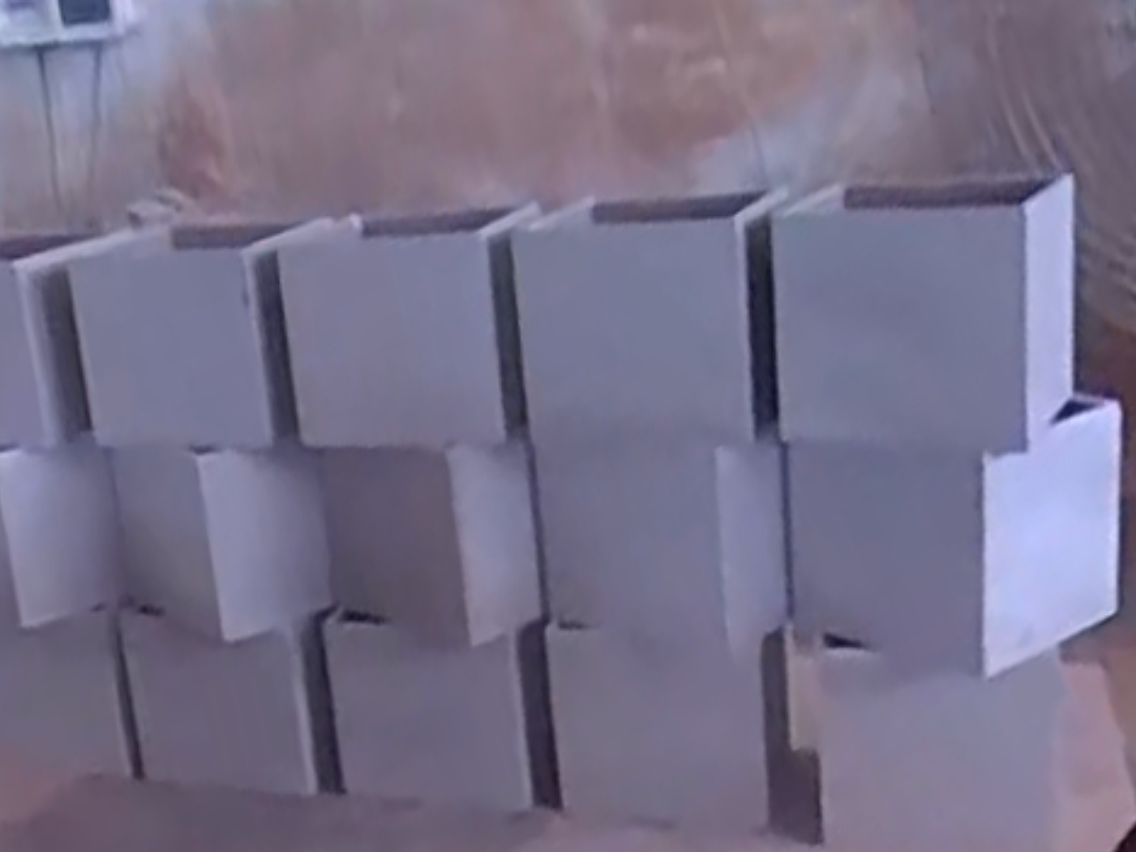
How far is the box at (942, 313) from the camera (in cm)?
76.0
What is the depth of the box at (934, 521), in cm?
79.5
